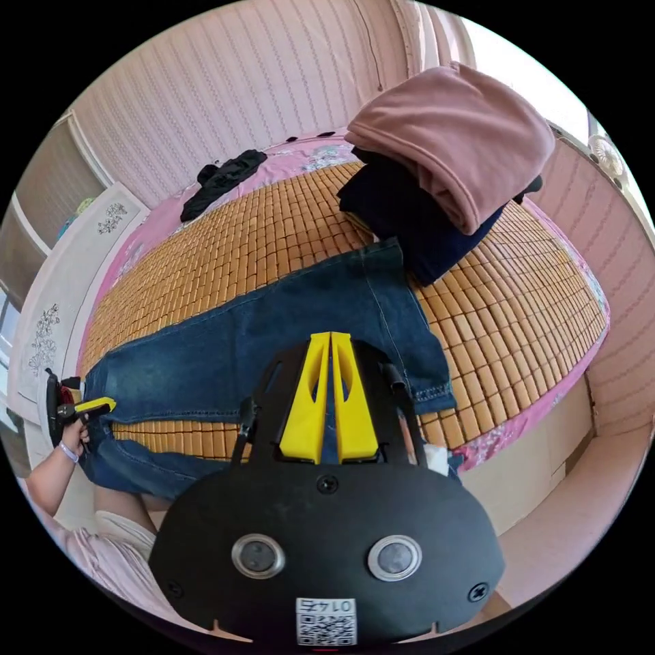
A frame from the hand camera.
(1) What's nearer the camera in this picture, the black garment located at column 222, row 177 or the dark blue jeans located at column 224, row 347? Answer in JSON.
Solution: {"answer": "dark blue jeans"}
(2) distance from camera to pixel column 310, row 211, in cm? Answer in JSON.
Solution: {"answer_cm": 42.7}
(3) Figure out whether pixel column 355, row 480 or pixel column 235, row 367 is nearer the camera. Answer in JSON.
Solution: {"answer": "pixel column 355, row 480"}
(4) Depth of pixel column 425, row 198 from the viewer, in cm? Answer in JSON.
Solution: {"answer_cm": 20.1}
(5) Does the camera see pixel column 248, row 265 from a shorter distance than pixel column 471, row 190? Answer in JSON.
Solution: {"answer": false}
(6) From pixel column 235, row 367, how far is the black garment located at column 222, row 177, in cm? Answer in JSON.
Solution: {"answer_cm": 93.5}
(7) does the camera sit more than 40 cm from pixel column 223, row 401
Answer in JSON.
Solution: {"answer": false}
